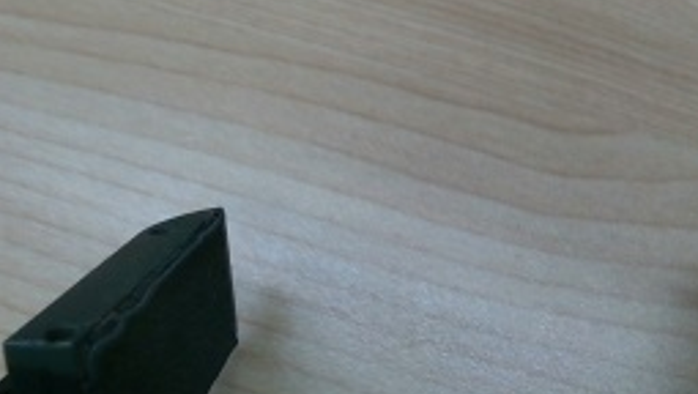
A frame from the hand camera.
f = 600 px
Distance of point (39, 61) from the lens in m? 0.143 metres
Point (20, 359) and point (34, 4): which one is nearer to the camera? Point (20, 359)
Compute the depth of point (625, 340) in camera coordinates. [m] 0.098 metres
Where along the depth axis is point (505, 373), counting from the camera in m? 0.099 metres
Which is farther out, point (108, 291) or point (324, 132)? Point (324, 132)
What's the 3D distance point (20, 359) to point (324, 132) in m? 0.074 metres
